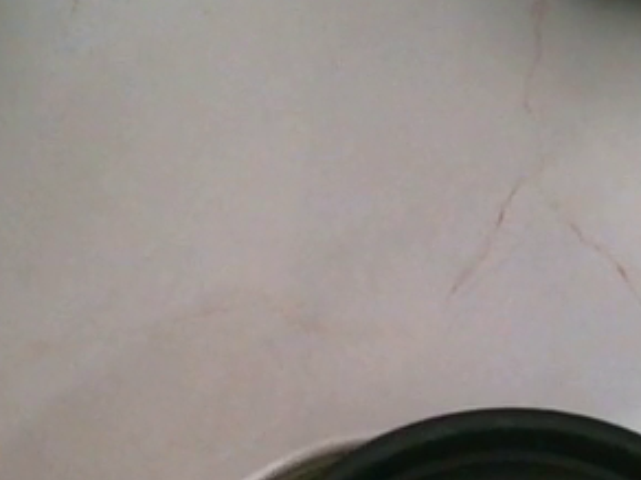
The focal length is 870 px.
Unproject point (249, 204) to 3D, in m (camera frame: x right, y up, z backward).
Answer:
(-0.018, 0.009, -0.231)

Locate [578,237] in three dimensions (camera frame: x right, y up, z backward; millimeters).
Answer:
(67, 1, -221)

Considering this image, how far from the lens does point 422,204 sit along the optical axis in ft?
0.745

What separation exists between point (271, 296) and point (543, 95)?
0.090 m

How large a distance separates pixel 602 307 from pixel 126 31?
147 millimetres

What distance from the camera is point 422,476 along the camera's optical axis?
109 millimetres

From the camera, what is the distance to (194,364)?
0.725ft

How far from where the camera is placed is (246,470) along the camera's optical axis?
0.213m

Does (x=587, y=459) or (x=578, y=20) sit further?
(x=578, y=20)

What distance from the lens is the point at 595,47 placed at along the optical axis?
0.769 feet

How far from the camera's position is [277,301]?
0.224 meters

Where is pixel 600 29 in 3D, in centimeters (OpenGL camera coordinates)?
(7.5, 5.7, -23.6)

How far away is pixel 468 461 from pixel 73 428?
138mm

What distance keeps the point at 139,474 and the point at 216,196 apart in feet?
0.244

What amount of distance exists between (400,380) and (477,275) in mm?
34

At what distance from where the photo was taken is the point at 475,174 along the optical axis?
0.228 meters

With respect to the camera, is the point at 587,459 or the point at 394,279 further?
the point at 394,279

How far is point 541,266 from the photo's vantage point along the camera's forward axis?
0.722ft

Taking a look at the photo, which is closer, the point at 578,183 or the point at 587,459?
the point at 587,459

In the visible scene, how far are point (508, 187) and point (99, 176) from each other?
0.353 ft

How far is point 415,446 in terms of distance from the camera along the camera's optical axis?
11.1 cm
